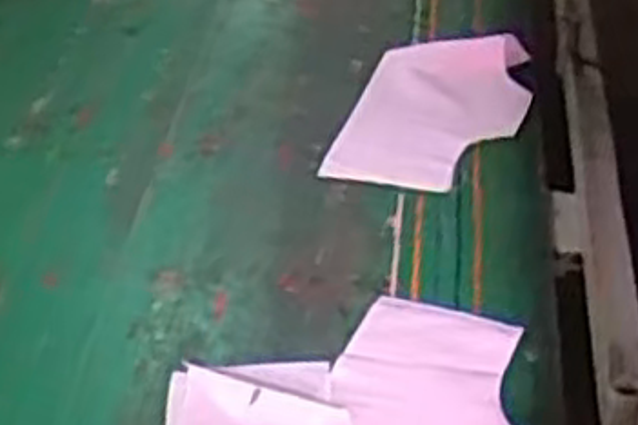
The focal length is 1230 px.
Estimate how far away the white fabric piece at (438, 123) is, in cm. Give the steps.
Edge pixels: (318, 175), (524, 49)
Actual span: about 21.6 cm
Apparent span = sqrt((524 - 318)^2 + (175 - 49)^2) = 241 px
Depth = focal length * actual span / apparent span = 1230 * 21.6 / 241 = 110.2 cm
